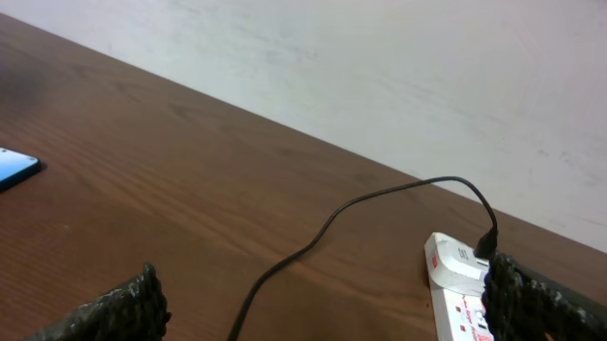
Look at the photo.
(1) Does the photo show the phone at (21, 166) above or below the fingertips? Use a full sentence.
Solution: In the photo, the phone at (21, 166) is above the fingertips.
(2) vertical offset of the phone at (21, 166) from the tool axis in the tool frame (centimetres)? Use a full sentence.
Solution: The TCP, moving up or down in the tool frame to center on the phone at (21, 166), needs to go 5.0cm down.
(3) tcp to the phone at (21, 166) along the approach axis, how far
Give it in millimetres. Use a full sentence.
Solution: The fingertips would draw even with the phone at (21, 166) after a forward move of 219mm.
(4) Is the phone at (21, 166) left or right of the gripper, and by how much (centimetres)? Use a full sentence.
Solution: The off-center distance of the phone at (21, 166) from the gripper centerline is 29.3cm to the left.
